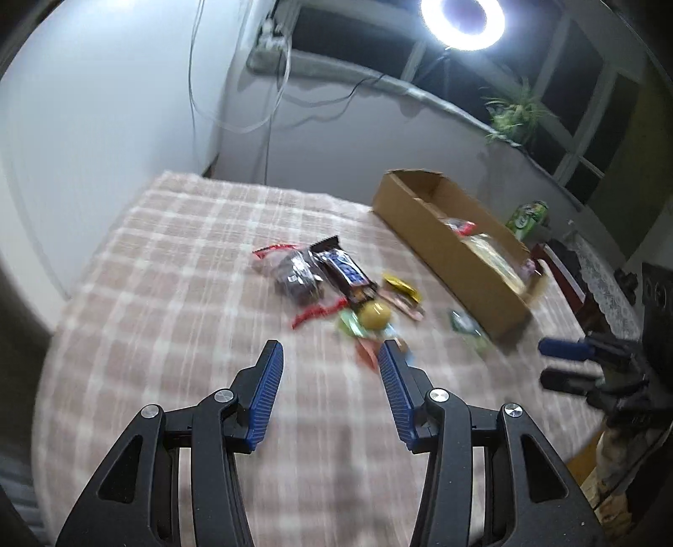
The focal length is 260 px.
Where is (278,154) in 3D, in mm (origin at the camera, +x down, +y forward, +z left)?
(-357, 668, 154)

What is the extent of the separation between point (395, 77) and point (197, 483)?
0.854 m

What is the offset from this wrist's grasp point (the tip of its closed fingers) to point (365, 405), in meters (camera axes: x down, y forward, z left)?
(0.058, 0.042, -0.025)

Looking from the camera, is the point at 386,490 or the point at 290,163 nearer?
the point at 386,490

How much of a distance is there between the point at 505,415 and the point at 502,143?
91.7cm

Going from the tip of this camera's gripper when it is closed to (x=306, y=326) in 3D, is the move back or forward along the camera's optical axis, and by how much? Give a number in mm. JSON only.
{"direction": "forward", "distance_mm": 76}

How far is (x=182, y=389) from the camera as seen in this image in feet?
0.463

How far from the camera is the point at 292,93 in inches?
21.17

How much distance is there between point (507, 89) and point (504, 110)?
0.083 m

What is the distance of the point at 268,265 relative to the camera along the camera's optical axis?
23.7cm

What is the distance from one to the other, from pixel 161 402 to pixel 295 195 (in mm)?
283

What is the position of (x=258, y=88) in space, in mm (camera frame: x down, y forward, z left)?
(-492, 513, 191)

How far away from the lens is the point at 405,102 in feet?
1.858

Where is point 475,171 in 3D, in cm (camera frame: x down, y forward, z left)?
(-36.4, 72.6, -48.6)

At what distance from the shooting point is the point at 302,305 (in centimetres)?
21.9

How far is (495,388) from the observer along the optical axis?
0.692 ft

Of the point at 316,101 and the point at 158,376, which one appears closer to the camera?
the point at 158,376

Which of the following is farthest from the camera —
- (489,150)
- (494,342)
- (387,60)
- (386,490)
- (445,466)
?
(489,150)

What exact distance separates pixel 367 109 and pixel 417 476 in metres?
0.748

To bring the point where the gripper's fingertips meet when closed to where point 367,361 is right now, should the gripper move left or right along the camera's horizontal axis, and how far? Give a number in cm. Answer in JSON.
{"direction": "right", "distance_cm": 2.8}

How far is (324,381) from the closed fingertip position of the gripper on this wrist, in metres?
0.062

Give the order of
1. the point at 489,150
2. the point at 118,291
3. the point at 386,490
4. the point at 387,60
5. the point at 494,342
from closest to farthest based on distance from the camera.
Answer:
the point at 386,490, the point at 118,291, the point at 494,342, the point at 387,60, the point at 489,150

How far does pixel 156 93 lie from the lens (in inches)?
8.50

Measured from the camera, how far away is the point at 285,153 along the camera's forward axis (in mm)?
667

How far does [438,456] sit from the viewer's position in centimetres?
5.1

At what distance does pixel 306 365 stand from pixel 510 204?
1036 mm

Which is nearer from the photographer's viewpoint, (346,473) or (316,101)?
(346,473)
